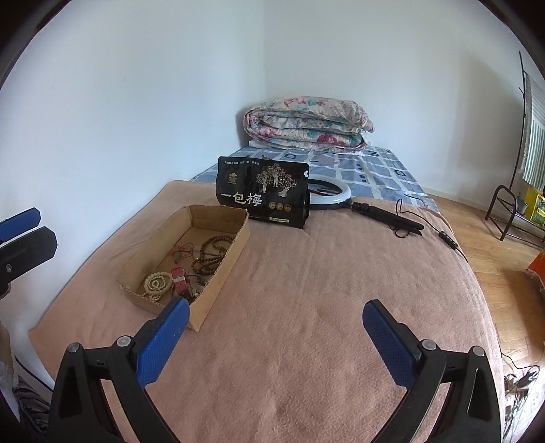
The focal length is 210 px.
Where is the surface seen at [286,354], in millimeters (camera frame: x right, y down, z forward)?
(18, 161, 254)

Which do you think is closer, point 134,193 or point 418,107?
point 134,193

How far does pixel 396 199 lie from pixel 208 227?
62.0 cm

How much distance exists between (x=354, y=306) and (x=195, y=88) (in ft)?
3.13

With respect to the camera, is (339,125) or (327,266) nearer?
(327,266)

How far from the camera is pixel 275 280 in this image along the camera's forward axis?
363 mm

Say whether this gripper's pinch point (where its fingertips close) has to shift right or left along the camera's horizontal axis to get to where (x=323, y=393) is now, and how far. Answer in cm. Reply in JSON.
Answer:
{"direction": "right", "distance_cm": 6.1}

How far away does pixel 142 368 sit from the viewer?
0.06m

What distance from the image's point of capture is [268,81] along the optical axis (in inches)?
51.51

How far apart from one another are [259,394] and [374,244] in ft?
1.25

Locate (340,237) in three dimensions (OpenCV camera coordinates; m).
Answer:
(0.151, 0.001, 0.462)

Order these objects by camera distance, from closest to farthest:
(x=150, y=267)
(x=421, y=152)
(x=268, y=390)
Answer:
1. (x=268, y=390)
2. (x=150, y=267)
3. (x=421, y=152)

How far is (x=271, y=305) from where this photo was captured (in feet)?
1.05

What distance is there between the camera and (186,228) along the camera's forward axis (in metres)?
0.48

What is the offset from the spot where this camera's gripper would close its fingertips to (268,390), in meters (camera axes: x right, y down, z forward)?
(-0.007, 0.157, 0.083)

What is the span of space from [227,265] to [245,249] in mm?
88

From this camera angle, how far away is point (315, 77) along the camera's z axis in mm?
1218

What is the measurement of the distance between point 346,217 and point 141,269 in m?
0.49

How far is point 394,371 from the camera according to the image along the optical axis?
0.06 metres

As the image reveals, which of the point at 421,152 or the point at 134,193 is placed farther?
the point at 421,152

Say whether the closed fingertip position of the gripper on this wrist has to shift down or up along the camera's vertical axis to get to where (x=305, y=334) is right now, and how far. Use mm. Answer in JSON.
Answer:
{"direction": "down", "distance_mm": 105}

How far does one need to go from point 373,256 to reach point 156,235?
1.485ft

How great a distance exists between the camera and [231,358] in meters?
0.25

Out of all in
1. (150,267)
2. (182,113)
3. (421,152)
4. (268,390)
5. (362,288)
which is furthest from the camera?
(421,152)

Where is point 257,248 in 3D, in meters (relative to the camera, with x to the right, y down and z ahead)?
(-0.034, 0.026, 0.434)

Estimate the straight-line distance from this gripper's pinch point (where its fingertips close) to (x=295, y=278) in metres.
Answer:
0.24

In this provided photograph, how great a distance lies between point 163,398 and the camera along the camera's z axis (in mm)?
188
